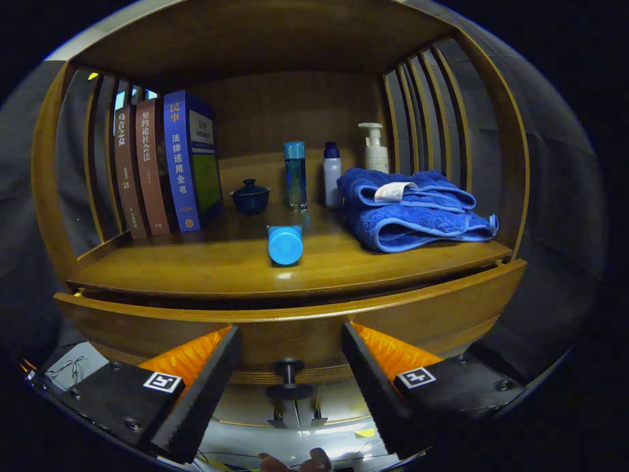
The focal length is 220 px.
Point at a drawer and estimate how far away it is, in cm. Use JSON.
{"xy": [290, 330], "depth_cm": 13.1}
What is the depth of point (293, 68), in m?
0.401
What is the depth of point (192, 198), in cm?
33.2
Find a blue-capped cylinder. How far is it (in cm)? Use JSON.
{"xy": [284, 244], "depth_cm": 20.8}
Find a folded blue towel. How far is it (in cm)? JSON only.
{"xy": [414, 209], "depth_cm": 22.1}
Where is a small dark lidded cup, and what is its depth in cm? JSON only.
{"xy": [250, 196], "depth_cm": 40.0}
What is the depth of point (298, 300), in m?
0.173
